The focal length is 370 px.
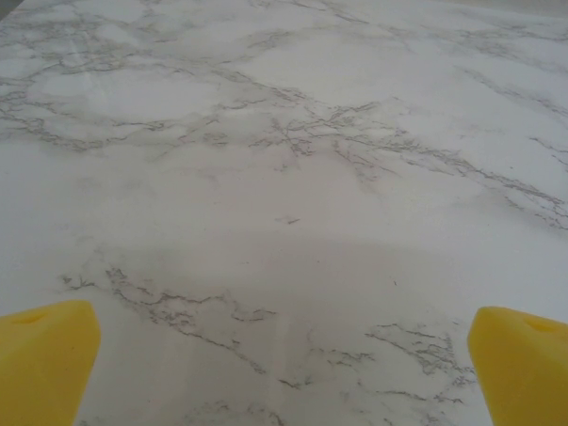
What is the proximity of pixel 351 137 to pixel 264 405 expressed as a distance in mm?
161

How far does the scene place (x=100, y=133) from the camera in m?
0.219

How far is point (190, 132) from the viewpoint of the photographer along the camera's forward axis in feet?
0.737

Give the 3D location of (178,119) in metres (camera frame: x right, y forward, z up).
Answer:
(-0.067, 0.231, 0.059)

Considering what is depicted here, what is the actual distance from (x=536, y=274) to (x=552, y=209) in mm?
50

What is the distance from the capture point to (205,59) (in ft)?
0.885

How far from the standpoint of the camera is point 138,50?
0.887ft

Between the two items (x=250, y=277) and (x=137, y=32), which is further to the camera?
(x=137, y=32)

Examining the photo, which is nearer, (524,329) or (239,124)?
(524,329)

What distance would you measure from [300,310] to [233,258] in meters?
0.041

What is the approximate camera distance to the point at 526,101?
27.1 cm

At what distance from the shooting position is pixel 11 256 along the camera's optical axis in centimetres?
16.9

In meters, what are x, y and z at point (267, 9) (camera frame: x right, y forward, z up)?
(-0.014, 0.319, 0.179)

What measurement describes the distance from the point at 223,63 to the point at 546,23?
0.309 m

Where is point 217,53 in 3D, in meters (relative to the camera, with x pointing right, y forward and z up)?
(-0.051, 0.276, 0.121)

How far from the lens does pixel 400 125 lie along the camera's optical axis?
0.244m

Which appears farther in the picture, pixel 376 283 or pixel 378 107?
pixel 378 107

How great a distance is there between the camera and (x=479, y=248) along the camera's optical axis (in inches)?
7.59

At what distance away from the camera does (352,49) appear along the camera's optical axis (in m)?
0.293

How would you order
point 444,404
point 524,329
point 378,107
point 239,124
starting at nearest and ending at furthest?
point 524,329 → point 444,404 → point 239,124 → point 378,107

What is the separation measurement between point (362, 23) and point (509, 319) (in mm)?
300

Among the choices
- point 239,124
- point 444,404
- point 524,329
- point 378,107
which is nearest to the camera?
point 524,329
